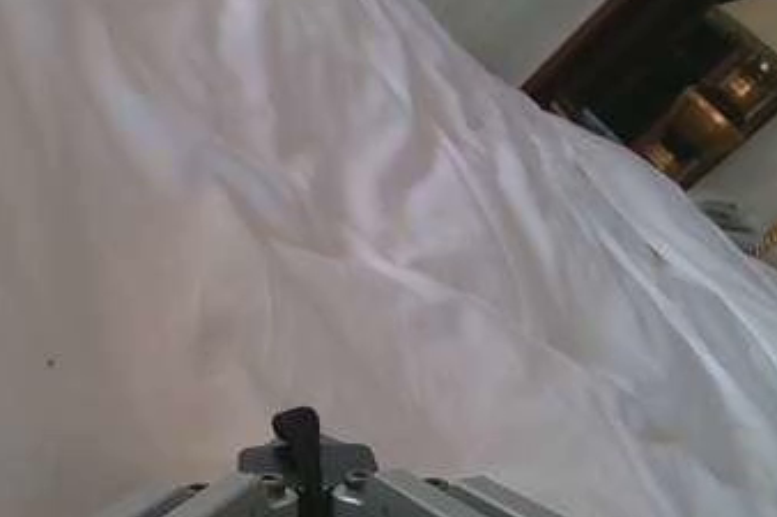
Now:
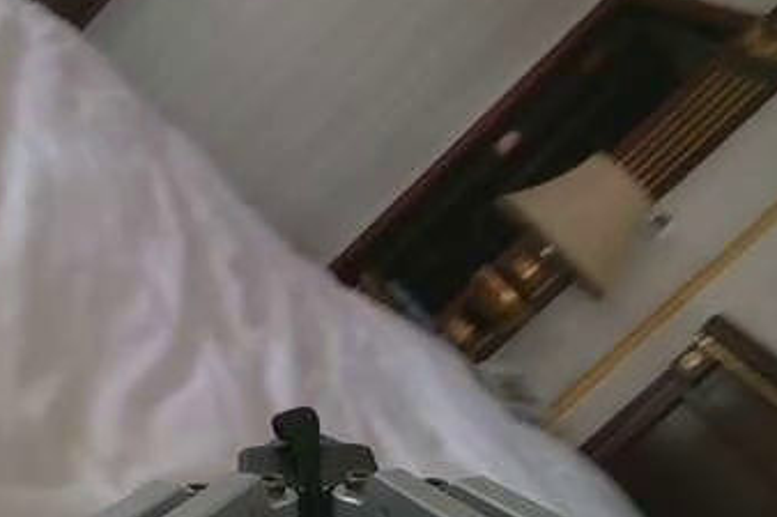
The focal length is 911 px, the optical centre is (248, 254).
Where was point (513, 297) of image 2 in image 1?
[722, 120]
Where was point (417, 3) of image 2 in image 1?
out of view
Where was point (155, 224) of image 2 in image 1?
[369, 21]
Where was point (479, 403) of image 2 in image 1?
[702, 223]
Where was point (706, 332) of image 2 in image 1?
out of view
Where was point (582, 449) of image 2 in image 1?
out of view
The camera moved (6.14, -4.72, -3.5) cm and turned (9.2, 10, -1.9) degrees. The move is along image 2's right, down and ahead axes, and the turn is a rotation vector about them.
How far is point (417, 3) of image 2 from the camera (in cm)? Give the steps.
Same point in image 1: out of view, so can't triangulate
Depth by eye ≈ 367.4 cm
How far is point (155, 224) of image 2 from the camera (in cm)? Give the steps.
Same point in image 1: (369, 21)
Lens distortion: small
With the camera's turn undone = (369, 21) rotated by (-9.2, -10, 1.9) degrees = (213, 175)
Shift in x = 213 - 155 = 58 px
Pixels from centre = 213 - 248 = -35 px
Depth = (focal length * move right - pixels from centre * move ahead) / shift = (911 * 6.14 - (-35) * (-3.5)) / 58 = (5593.54 - 122.5) / 58 = 5471.04 / 58 = 94.3 cm
